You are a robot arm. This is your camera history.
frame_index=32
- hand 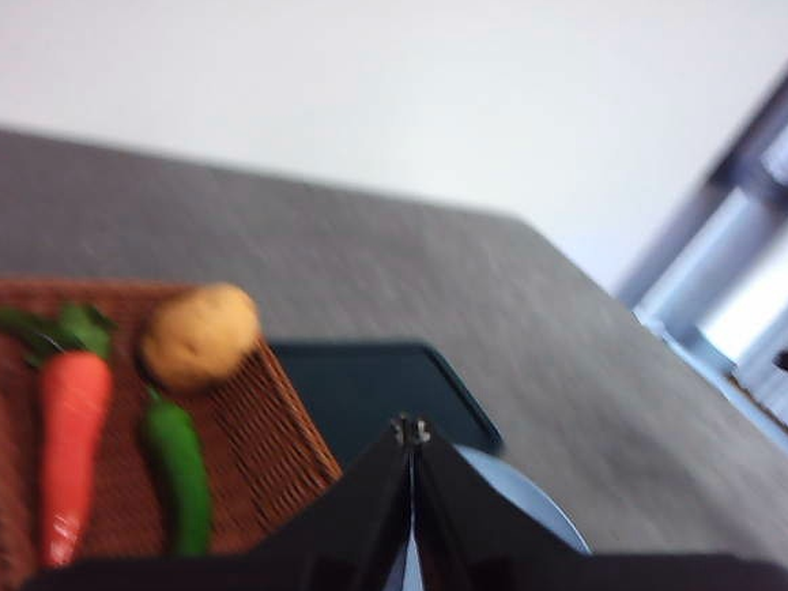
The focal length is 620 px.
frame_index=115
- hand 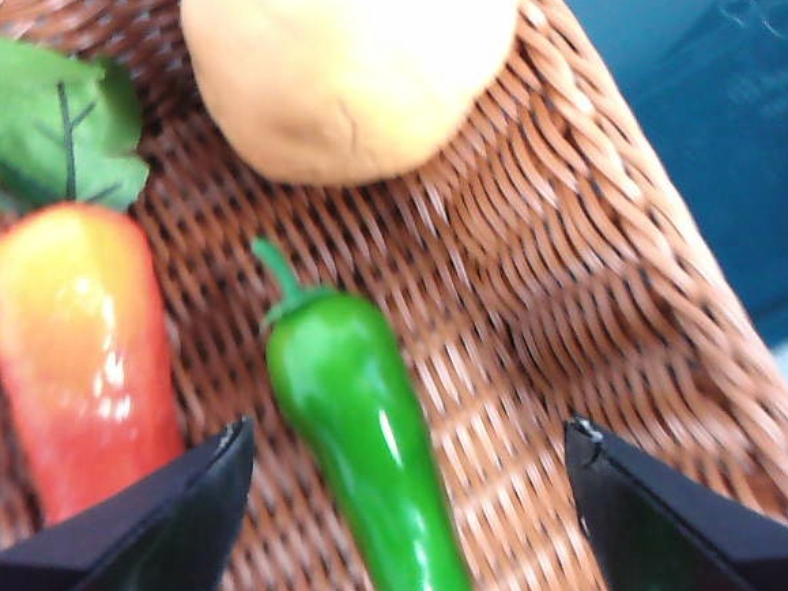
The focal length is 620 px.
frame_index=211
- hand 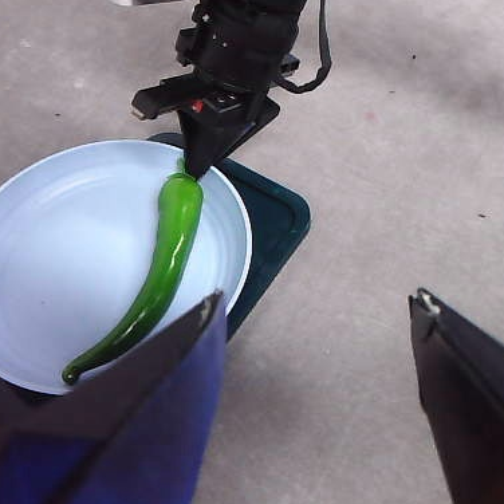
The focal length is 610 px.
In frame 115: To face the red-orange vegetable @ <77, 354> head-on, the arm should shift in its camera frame up.
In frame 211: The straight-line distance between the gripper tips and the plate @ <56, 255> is 0.347 meters.
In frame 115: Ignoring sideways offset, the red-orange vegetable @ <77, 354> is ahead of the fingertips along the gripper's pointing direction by 0.013 meters.
